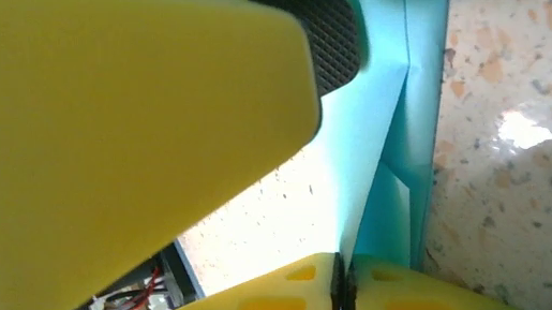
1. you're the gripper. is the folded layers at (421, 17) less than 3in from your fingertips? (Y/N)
Y.
